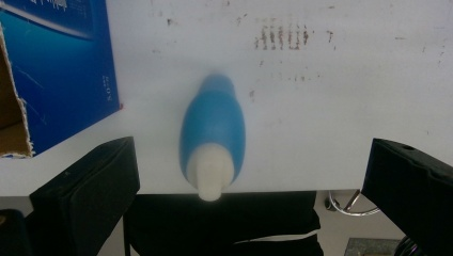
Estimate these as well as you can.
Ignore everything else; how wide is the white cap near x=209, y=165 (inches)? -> Around 1.3in.
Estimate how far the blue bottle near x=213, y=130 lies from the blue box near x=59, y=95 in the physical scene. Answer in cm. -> Around 14.6cm.
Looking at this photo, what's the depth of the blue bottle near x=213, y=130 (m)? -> Around 0.172m.
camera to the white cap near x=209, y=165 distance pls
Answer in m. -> Around 0.155m.
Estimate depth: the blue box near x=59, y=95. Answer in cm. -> Around 20.5cm.
